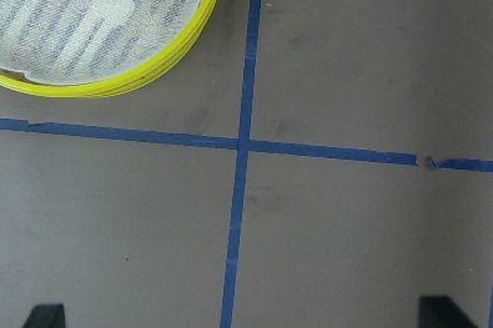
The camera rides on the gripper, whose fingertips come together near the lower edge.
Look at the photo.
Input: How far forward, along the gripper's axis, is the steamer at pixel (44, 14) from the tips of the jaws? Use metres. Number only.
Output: 0.271
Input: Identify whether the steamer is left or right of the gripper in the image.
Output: left
